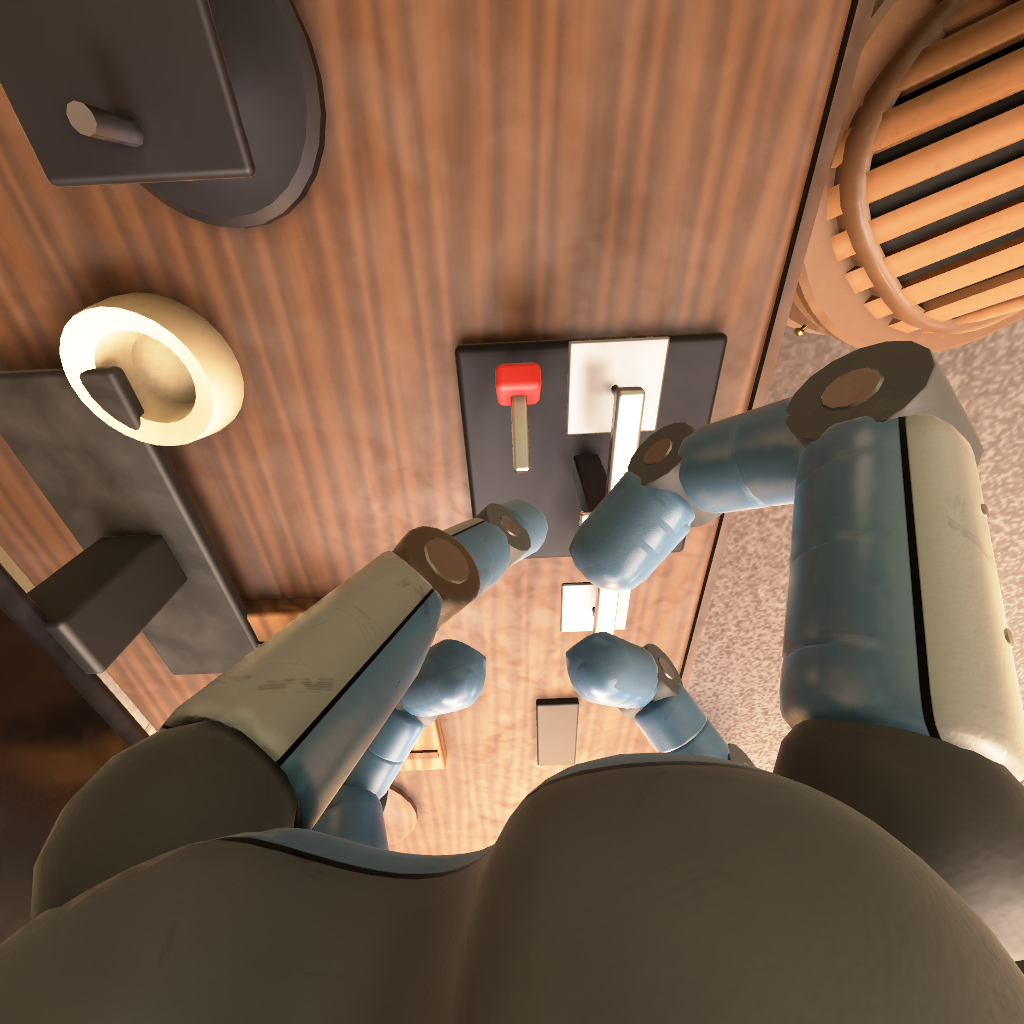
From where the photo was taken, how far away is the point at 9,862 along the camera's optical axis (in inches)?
11.29

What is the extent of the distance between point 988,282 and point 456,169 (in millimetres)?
867

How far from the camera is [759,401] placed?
1.275ft

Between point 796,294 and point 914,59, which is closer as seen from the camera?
point 914,59

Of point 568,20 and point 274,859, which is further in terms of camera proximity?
point 568,20

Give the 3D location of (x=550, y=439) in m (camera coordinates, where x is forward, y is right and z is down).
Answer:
(0.390, 0.034, -0.065)

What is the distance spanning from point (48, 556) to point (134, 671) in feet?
0.630

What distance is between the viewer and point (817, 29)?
0.867 ft

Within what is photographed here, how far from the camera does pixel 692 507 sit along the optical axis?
10.7 centimetres

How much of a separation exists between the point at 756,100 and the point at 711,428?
32.7cm

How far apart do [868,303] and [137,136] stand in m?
1.006

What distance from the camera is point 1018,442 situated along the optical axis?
1.235m

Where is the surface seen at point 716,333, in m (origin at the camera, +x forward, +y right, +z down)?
(0.348, 0.163, -0.142)

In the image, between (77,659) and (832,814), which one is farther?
(77,659)

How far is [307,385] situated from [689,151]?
335 millimetres

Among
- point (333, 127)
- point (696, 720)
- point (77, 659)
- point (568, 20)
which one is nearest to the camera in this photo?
point (696, 720)

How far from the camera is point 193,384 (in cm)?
37.4

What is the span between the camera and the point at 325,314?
346mm

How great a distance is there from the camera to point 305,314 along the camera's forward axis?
1.134ft

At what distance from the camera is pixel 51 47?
0.203 m

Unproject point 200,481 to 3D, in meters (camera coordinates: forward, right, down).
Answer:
(0.425, -0.303, -0.030)

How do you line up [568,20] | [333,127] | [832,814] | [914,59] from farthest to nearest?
[914,59]
[333,127]
[568,20]
[832,814]

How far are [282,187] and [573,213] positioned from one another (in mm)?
197
